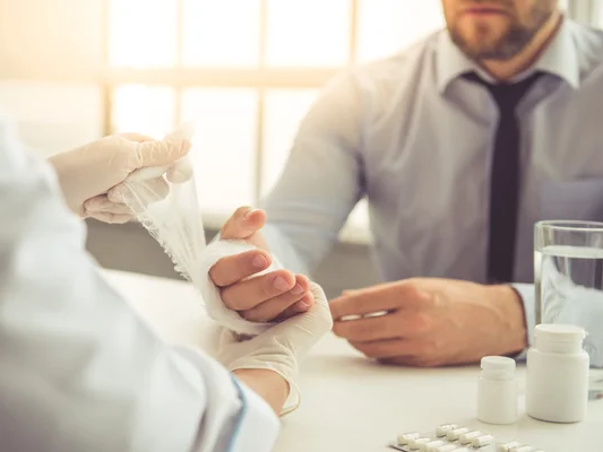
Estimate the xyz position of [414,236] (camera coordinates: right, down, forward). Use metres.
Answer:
(0.24, 0.02, 1.66)

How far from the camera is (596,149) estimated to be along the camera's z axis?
153 centimetres

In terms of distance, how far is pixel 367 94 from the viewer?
169 cm

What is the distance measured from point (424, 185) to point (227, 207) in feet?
2.97

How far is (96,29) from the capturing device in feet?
8.79

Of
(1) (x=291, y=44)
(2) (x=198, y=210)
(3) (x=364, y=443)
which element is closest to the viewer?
(3) (x=364, y=443)

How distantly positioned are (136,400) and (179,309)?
32.2 inches

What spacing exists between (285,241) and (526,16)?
25.1 inches

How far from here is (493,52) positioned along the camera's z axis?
60.8 inches

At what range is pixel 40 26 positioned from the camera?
111 inches

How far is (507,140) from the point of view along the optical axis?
1.54 m

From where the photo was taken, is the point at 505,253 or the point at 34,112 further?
the point at 34,112

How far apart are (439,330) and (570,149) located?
2.26ft

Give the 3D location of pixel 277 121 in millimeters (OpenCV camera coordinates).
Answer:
(-71, -313, 2382)

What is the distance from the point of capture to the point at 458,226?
63.5 inches

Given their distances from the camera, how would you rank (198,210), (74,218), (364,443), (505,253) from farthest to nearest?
(505,253) > (198,210) > (364,443) > (74,218)

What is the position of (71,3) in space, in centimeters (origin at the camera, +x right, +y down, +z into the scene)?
(-80, -78, 277)

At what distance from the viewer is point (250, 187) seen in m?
2.46

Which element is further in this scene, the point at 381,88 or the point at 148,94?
the point at 148,94

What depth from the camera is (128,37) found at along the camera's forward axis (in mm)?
2639

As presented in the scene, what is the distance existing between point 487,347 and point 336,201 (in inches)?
25.5

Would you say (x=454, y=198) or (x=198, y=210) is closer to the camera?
(x=198, y=210)

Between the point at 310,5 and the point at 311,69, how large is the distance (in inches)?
9.4
